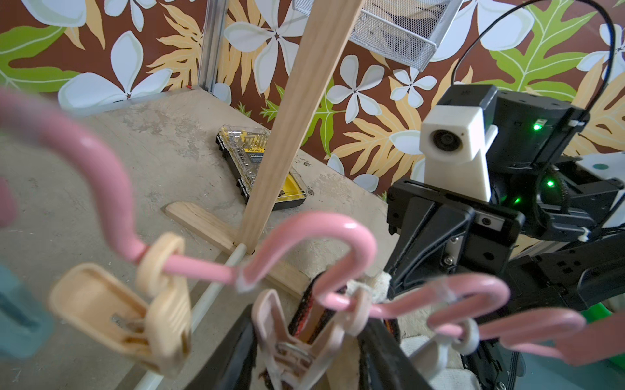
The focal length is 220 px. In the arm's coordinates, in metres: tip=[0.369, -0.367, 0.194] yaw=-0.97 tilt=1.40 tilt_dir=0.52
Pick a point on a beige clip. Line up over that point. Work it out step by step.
Beige clip: at (146, 332)
Going straight down, the gripper lands at: (310, 314)
Offset right in the image: about -0.057 m
Offset up in the image: about -0.017 m
Image right, in the arm's axes = (cos(yaw), sin(yaw)) = (cos(-0.97), sin(-0.97)) = (0.565, -0.825)
Image up, in the arm's axes = (-sin(yaw), cos(yaw)) = (0.825, 0.565)
Move = offset right * image right + offset up * image up = -0.057 * (0.565, -0.825) + (-0.017) * (0.825, 0.565) = (-0.046, 0.037) m
Target = tip + move = (0.369, -0.367) + (-0.046, 0.037) = (0.323, -0.330) m
Length of the move = sqrt((-0.046)^2 + 0.037^2) = 0.059 m
Lined up before moving (within 0.02 m)? 0.059 >= 0.02, so no
